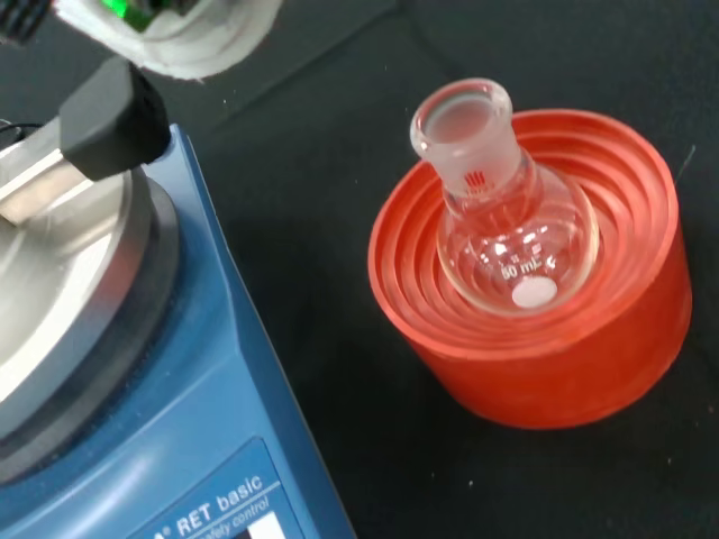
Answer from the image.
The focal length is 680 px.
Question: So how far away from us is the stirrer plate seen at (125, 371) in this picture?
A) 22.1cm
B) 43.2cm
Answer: A

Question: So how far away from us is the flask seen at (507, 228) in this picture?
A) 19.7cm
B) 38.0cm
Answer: A

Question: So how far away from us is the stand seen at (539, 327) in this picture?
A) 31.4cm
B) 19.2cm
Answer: B

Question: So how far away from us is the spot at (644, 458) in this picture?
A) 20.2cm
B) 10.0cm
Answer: A

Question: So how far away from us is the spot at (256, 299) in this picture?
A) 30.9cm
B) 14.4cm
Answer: A

